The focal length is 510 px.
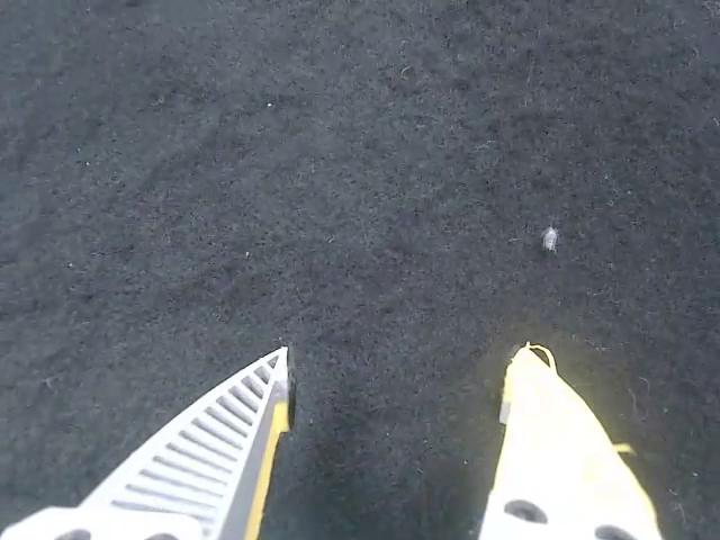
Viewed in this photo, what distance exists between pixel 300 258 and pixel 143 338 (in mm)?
63

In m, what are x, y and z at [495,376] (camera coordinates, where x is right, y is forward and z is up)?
(0.046, 0.172, -0.036)

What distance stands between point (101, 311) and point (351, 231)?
0.314 feet

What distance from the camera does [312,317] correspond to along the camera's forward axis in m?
0.183

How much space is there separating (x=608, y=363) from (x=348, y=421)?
3.48 inches

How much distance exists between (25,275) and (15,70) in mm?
90

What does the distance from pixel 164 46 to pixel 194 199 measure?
0.075m

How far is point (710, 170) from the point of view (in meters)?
0.190

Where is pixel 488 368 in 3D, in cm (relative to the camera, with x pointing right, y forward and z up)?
(4.4, 17.3, -3.3)

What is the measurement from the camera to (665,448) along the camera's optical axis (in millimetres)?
159

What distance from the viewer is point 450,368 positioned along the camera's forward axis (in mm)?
174

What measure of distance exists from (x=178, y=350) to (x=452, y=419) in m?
0.099

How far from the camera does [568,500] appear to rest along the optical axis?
0.081 meters

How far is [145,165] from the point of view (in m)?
0.205

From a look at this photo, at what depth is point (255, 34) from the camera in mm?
216

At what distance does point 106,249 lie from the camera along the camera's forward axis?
0.193 metres

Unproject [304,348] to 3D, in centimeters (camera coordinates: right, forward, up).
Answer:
(-1.9, 17.9, -2.7)

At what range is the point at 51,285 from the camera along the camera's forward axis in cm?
18.8
